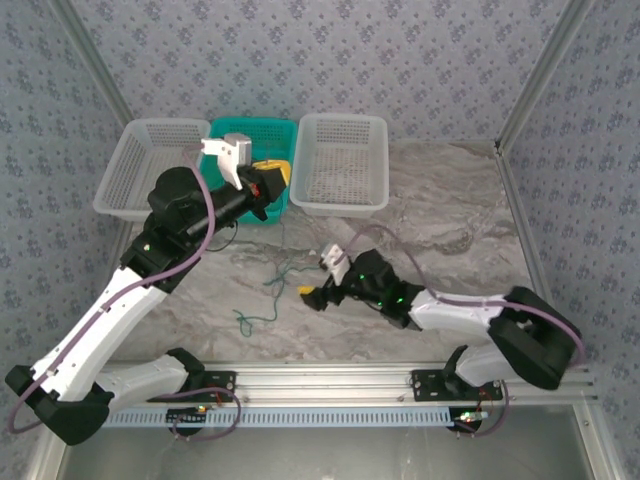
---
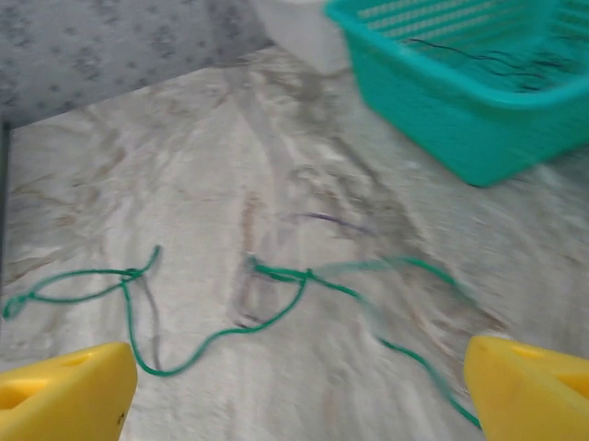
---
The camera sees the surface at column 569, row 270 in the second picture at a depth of 24.6 cm.
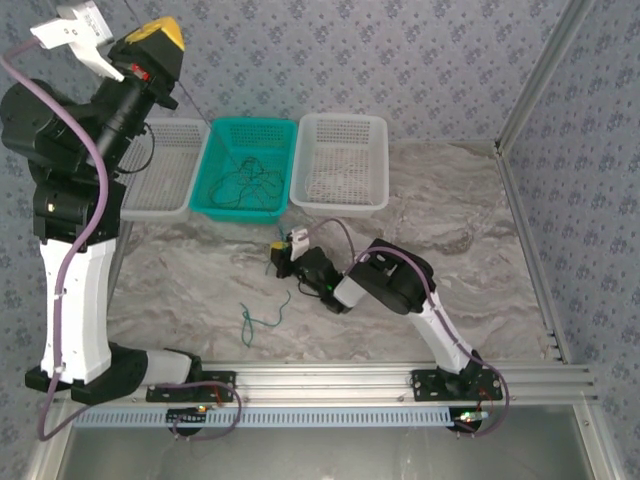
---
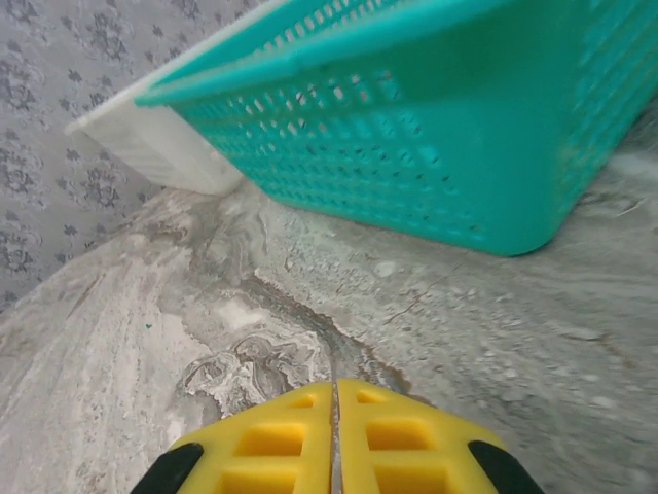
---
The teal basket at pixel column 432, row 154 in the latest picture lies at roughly 12.5 cm from the camera.
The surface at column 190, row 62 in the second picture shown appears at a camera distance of 59.4 cm.
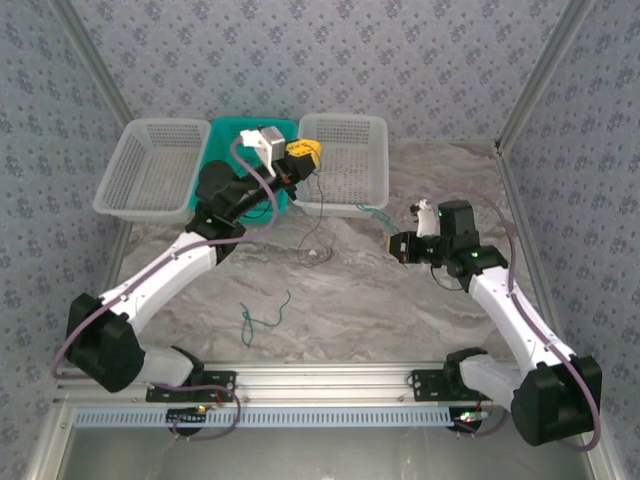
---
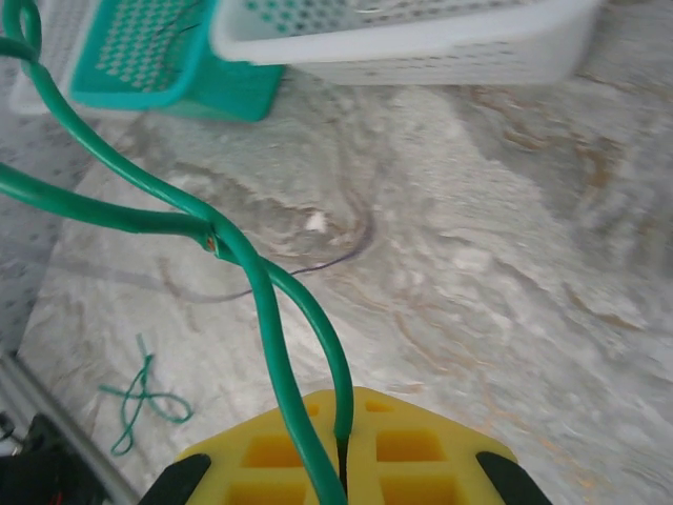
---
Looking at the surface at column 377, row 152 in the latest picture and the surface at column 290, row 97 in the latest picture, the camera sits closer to the surface at column 377, row 152 in the latest picture.
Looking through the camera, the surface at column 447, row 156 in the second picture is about 31.3 cm away.
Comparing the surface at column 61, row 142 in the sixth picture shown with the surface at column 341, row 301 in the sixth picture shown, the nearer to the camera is the surface at column 341, row 301 in the sixth picture shown.
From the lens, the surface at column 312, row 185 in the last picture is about 35.2 cm away.
